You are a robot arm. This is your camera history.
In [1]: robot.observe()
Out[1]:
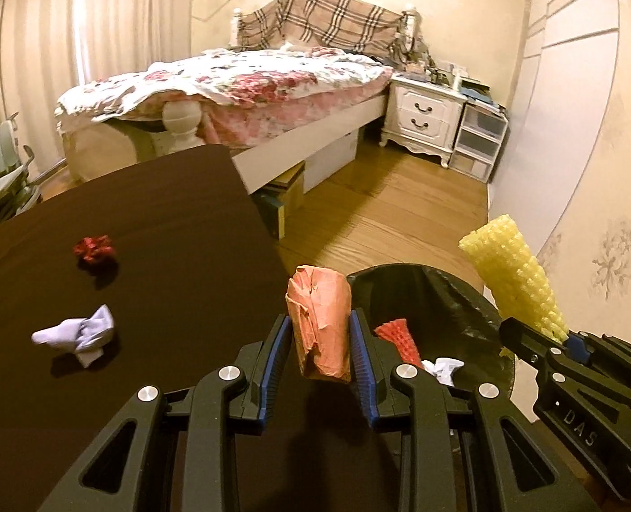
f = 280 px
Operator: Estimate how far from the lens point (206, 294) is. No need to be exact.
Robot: 18 cm
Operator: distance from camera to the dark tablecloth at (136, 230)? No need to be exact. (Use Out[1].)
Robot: 22 cm
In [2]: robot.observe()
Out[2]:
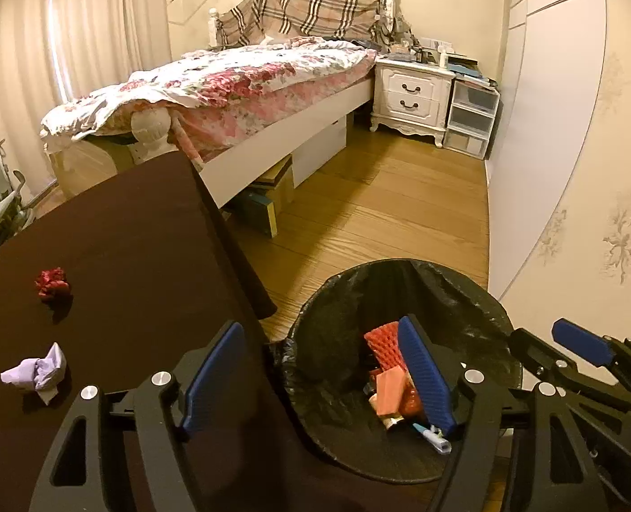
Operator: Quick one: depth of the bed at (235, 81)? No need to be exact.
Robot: 62 cm
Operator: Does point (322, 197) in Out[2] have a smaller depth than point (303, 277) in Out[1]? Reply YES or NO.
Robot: NO
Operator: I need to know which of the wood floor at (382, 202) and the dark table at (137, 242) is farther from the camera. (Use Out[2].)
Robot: The wood floor
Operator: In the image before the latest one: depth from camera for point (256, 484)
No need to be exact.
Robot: 10 cm
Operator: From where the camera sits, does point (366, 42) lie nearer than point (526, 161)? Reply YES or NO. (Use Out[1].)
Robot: NO
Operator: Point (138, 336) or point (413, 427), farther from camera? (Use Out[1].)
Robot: Point (138, 336)
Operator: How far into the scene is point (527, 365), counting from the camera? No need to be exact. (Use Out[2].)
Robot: 10 cm
